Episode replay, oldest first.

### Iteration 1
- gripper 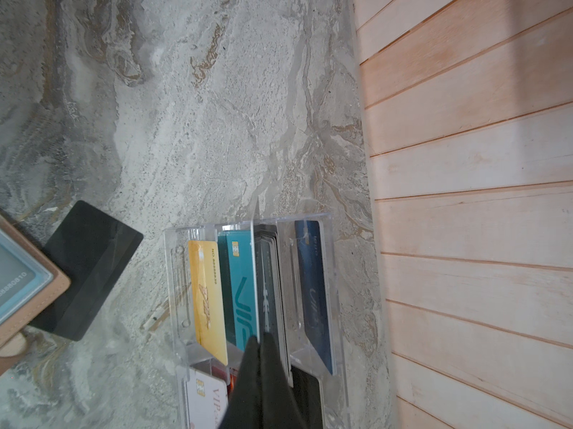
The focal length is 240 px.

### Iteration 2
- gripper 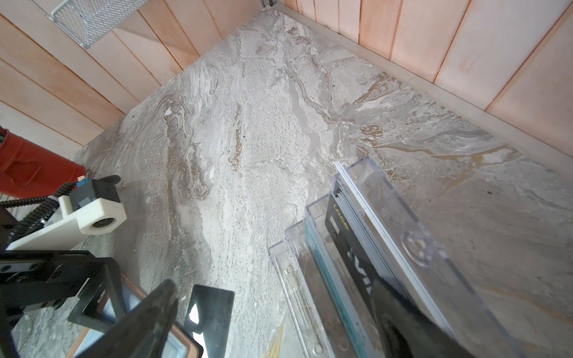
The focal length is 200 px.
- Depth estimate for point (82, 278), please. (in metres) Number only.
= 0.240
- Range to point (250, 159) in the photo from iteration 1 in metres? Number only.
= 0.253
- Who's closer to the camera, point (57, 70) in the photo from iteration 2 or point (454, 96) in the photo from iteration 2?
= point (454, 96) in the photo from iteration 2
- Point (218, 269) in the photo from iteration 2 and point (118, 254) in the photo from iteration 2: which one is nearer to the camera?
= point (218, 269) in the photo from iteration 2
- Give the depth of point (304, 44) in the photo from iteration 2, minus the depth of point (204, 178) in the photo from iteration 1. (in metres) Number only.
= 0.125
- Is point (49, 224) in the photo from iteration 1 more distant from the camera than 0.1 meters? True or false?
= true
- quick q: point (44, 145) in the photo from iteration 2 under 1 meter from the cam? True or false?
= true
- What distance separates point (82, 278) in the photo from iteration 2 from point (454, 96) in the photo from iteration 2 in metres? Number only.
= 0.495
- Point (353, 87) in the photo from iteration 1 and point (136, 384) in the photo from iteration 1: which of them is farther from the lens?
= point (353, 87) in the photo from iteration 1
